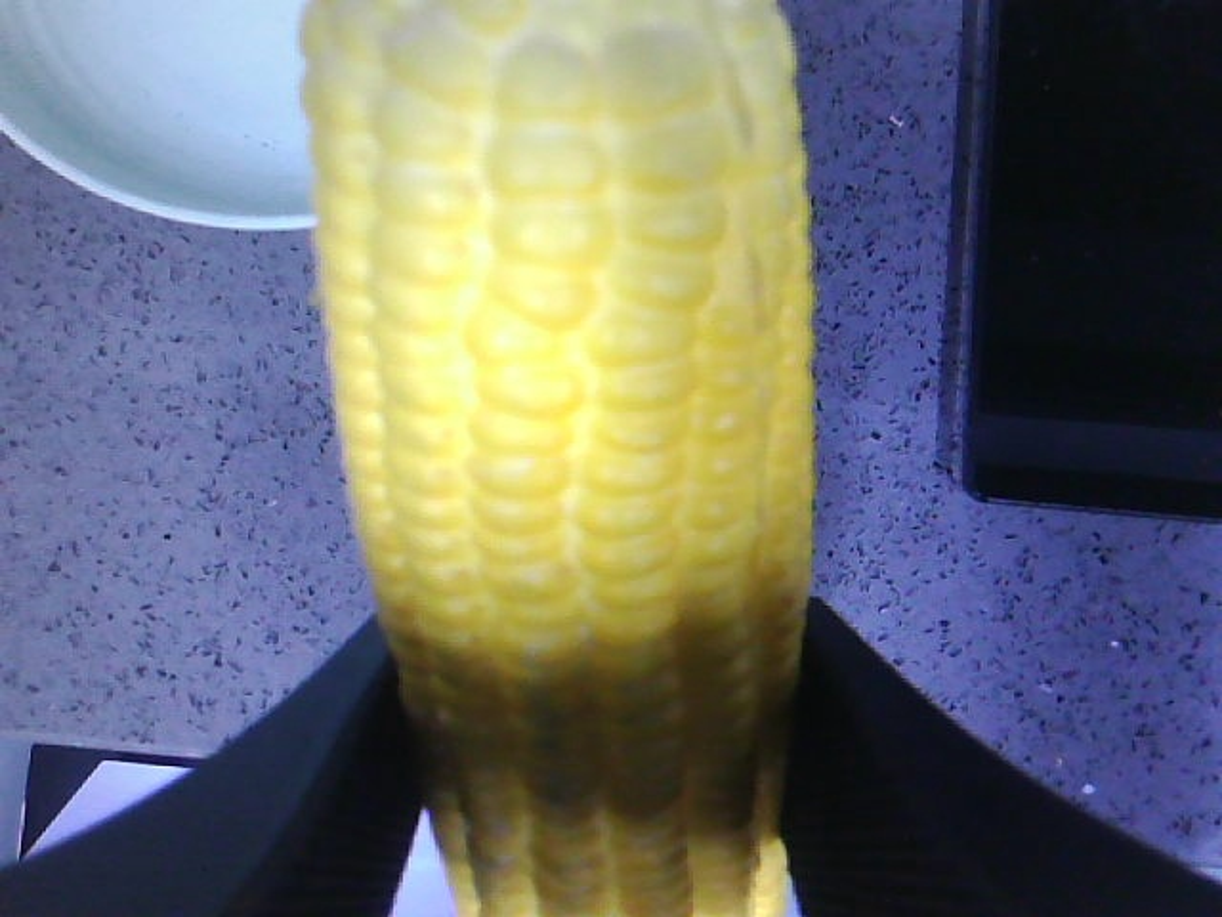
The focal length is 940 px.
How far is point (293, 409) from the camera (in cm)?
25.1
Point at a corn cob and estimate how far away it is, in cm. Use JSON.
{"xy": [562, 234], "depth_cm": 7.0}
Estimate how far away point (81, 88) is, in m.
0.252
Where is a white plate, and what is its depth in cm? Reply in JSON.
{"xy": [159, 104], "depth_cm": 25.5}
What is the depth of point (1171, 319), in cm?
24.2
